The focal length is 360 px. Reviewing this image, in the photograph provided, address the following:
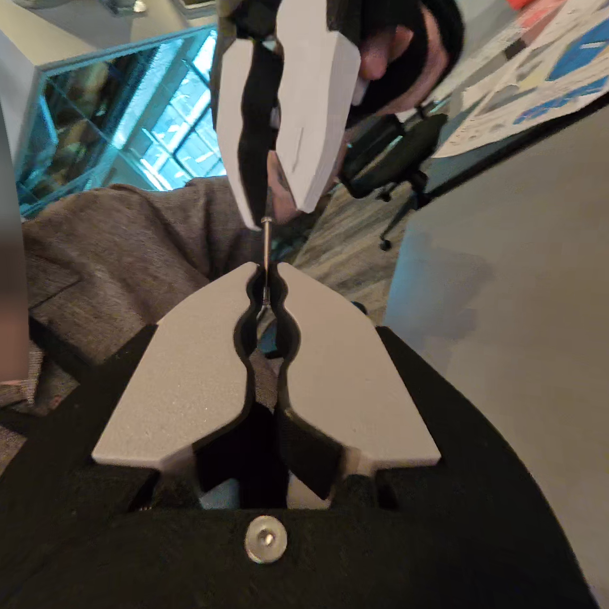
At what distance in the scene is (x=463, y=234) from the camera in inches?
16.96

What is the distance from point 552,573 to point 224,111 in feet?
0.604

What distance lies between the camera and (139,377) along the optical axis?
0.252 ft

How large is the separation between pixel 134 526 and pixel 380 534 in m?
0.035

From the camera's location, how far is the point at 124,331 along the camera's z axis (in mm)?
310

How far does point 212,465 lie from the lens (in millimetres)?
69

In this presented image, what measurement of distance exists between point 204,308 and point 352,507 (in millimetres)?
62

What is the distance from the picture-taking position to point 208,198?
1.422 ft

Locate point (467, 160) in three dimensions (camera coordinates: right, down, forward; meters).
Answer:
(0.259, -0.235, 0.611)

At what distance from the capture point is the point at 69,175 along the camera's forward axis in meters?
4.264

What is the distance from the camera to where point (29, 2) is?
7.420ft

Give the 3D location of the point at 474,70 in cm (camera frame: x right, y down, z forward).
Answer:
(51.6, -72.7, 115.6)

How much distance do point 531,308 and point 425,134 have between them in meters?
1.871

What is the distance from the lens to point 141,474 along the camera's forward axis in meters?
0.060

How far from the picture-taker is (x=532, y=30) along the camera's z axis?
1026 mm

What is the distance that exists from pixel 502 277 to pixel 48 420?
35.1cm

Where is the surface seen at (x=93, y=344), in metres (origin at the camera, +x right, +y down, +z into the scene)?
(-0.184, 0.035, 0.294)
